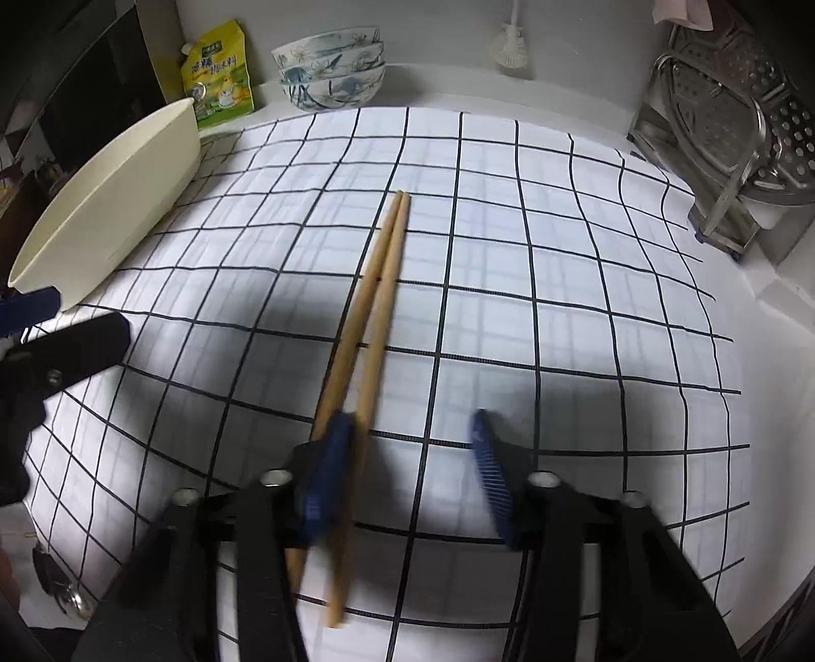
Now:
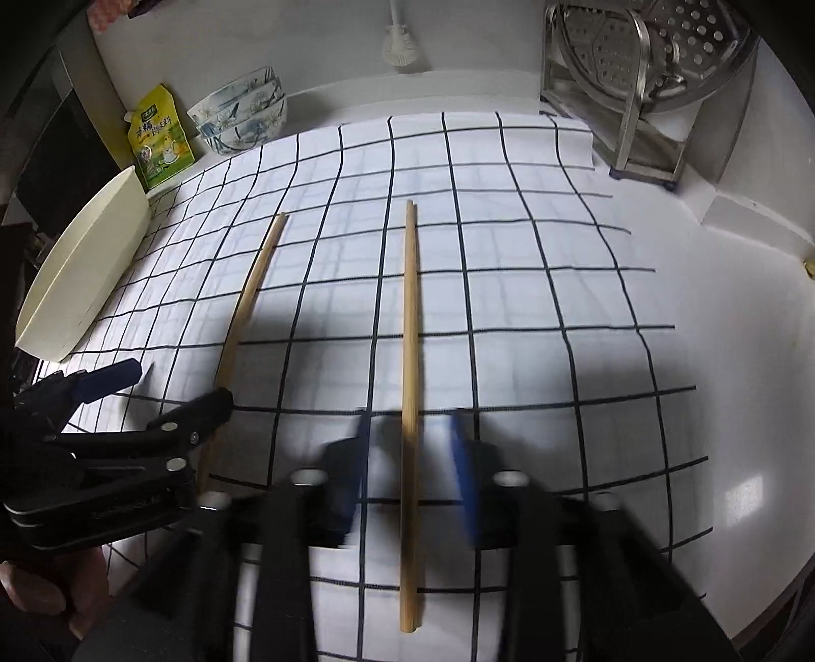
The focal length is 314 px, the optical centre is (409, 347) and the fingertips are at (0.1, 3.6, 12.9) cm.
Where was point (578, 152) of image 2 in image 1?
[677, 210]
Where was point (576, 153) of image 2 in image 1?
[675, 210]
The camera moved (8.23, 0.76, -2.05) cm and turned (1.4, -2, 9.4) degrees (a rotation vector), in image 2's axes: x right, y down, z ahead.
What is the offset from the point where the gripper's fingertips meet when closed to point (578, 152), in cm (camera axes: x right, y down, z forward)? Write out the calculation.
In image 1: (677, 210)
Lens distortion: too large to triangulate
Depth by eye ≈ 19.9 cm
Right of the camera ≈ 14.4 cm
Down from the camera ≈ -16.5 cm
From the fingertips = (right, down, depth) − fingertips = (14.4, -16.5, 19.9) − (0.1, 3.6, 12.9) = (14.3, -20.1, 7.0) cm
Between the fingers? no
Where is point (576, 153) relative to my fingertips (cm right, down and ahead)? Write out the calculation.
In image 1: (675, 210)
Lens distortion: too large to triangulate
Depth by eye ≈ 20.0 cm
Right of the camera ≈ 14.2 cm
Down from the camera ≈ -16.4 cm
From the fingertips = (right, down, depth) − fingertips = (14.2, -16.4, 20.0) − (0.1, 3.6, 12.9) = (14.1, -20.0, 7.1) cm
Between the fingers? no
